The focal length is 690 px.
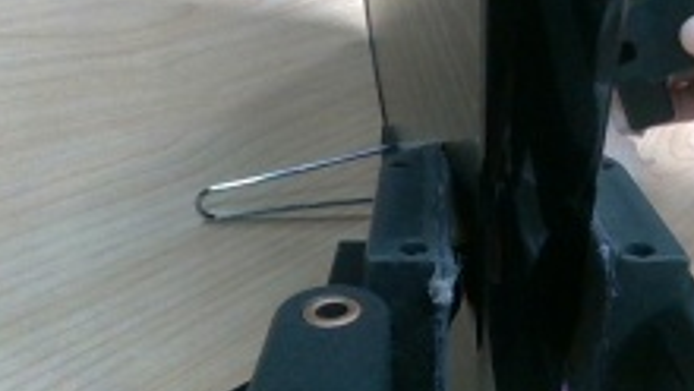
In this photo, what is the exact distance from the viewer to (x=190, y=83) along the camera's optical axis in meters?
0.313

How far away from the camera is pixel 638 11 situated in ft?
0.754

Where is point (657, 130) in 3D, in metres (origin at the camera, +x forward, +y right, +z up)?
(0.368, 0.176, 0.036)

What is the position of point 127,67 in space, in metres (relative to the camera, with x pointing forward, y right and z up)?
(0.312, -0.094, 0.056)

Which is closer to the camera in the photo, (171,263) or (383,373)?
(383,373)

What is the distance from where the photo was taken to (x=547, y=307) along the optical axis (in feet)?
0.269

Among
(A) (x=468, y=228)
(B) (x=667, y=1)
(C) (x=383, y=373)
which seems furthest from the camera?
(B) (x=667, y=1)

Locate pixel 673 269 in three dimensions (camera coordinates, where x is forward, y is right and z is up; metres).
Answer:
(0.071, 0.036, -0.008)

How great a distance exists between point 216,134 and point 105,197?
0.056 meters

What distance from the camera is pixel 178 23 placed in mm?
350

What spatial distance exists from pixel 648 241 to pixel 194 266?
0.180 metres

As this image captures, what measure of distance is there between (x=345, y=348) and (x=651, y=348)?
1.40 inches

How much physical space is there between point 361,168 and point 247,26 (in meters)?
0.118

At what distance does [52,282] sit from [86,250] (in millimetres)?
16

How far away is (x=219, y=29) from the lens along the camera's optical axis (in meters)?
0.353

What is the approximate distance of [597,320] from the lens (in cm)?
7.6

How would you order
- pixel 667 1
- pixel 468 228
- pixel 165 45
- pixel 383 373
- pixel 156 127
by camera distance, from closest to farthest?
1. pixel 383 373
2. pixel 468 228
3. pixel 667 1
4. pixel 156 127
5. pixel 165 45

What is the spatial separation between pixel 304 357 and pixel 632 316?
37 millimetres

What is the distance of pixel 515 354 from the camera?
85 millimetres

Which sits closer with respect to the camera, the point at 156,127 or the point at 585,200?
the point at 585,200

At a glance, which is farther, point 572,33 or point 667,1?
point 667,1

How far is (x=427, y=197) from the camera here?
0.094 m

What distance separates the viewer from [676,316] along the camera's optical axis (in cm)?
7.0
